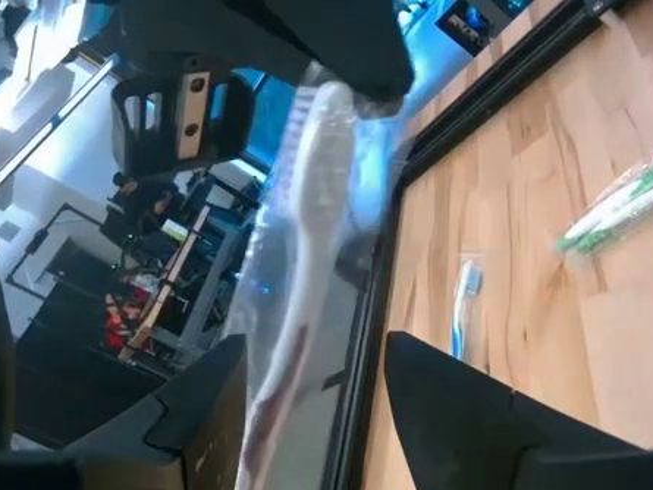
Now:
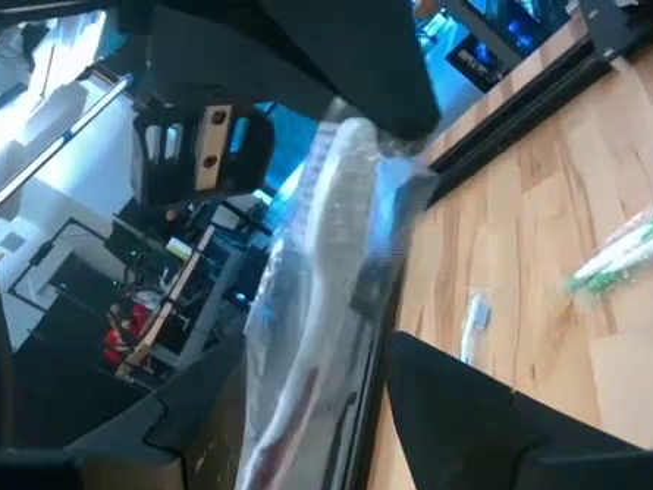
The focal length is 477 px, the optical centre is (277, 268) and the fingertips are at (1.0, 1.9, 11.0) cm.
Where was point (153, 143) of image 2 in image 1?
[133, 113]
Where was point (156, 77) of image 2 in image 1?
[132, 46]
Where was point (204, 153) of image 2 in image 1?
[185, 121]
